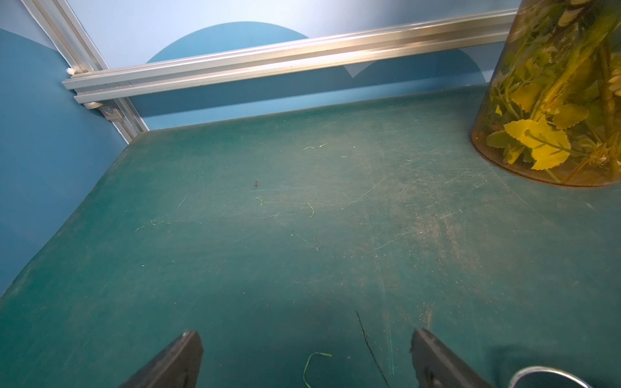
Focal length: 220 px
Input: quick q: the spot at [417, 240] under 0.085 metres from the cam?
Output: No
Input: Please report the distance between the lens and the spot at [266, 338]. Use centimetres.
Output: 15.6
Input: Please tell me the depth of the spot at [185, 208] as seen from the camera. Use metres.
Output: 0.251
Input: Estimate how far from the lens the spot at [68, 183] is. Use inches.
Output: 12.0
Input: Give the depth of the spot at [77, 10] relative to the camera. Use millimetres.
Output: 303
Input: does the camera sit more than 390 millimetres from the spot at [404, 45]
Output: No
